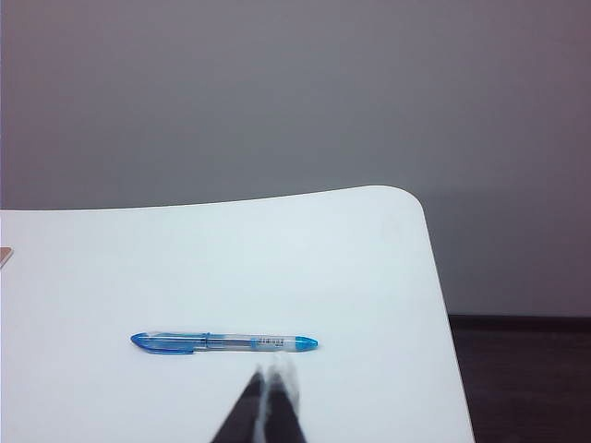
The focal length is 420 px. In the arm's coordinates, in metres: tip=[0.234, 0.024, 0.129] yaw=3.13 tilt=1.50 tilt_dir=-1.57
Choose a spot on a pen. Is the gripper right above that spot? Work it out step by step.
Pen: pixel (225, 341)
Spot straight below the gripper: below the image
Error right in the image ≈ -0.075 m
Error up in the image ≈ 0.160 m
Image right, in the arm's axes = (cos(yaw), sin(yaw)) = (cos(3.13), sin(3.13)) = (-1.000, 0.012)
Image up, in the arm's axes = (-sin(yaw), cos(yaw)) = (-0.012, -1.000)
Move = error right × image right + error up × image up = -0.075 × (-1.000, 0.012) + 0.160 × (-0.012, -1.000) = (0.073, -0.161) m
Target = tip + move = (0.234, 0.024) + (0.073, -0.161) = (0.307, -0.137) m
Length of the move = √(0.073² + (-0.161)²) = 0.177 m
Lined up (within 0.02 m)? 0.177 ≥ 0.02, so no
